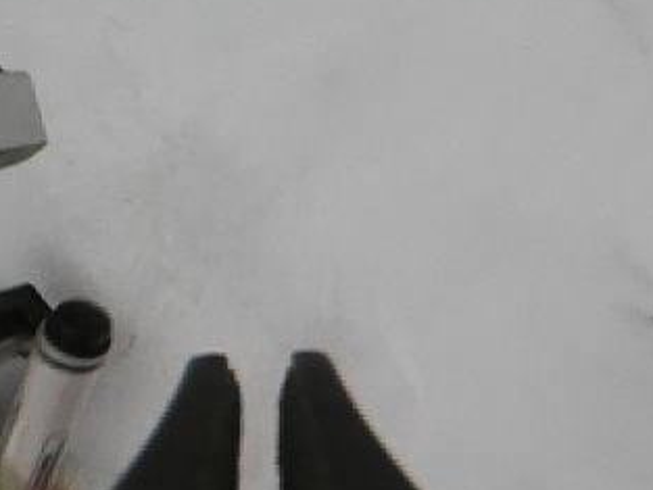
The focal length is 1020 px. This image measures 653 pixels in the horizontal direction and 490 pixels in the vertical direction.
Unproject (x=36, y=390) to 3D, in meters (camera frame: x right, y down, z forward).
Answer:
(-0.072, 0.036, 0.255)

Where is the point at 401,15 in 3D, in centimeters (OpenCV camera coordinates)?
(2.7, -8.1, 35.5)

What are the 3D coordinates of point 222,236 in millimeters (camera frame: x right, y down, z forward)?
(-37, -3, 365)

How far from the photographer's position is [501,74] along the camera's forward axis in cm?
32.8

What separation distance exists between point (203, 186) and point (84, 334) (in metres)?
0.12

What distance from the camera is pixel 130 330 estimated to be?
1.220ft

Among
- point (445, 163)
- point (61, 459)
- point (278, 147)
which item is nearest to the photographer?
point (61, 459)

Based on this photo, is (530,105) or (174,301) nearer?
(530,105)

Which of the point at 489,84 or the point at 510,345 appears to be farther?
the point at 489,84

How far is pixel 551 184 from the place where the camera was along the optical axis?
30.8cm

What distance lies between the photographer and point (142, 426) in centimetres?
35.6

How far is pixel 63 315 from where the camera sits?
0.875 ft

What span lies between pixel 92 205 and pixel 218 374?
1.003 feet

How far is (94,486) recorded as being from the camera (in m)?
0.36

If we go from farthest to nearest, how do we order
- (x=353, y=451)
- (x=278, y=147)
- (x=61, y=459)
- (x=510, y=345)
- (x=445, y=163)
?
1. (x=278, y=147)
2. (x=445, y=163)
3. (x=510, y=345)
4. (x=61, y=459)
5. (x=353, y=451)

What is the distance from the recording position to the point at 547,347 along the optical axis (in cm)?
29.5

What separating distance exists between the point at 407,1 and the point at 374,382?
5.25 inches

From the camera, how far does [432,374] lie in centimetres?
31.0

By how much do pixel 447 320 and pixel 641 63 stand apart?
0.313 feet

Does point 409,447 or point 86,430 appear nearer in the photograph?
point 409,447

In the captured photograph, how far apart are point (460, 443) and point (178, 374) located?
0.10 meters

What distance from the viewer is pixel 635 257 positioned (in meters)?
0.29

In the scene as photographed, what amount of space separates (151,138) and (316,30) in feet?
0.26
